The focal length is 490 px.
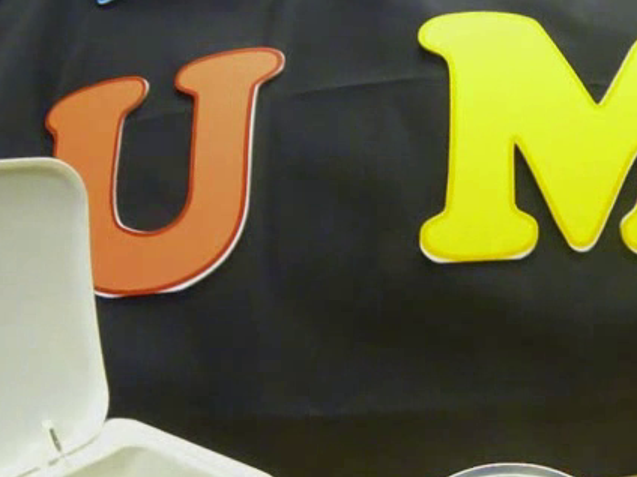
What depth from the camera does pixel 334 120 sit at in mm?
474

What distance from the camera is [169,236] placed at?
1.649 feet

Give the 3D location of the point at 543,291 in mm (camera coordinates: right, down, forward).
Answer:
(217, 56, 427)

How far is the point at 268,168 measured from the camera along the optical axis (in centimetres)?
48.6

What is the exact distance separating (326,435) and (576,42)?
1.806 feet

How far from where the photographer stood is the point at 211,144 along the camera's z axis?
0.500 meters

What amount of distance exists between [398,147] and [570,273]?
22.1cm

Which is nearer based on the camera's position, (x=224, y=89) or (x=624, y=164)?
(x=624, y=164)

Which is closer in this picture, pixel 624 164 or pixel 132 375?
pixel 624 164

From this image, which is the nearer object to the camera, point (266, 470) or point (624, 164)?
point (624, 164)

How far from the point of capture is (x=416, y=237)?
1.484ft

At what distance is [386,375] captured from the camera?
18.18 inches

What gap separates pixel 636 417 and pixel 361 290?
356mm

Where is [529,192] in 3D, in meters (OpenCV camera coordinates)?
(0.197, -0.055, 0.430)

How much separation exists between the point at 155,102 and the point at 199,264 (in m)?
0.223

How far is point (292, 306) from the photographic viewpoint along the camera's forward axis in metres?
0.477

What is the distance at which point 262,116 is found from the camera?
491mm

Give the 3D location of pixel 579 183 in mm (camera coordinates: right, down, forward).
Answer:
(245, -71, 419)

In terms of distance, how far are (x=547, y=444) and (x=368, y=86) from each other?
0.490 metres

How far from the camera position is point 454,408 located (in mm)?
454

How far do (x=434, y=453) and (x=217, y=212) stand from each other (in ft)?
1.243
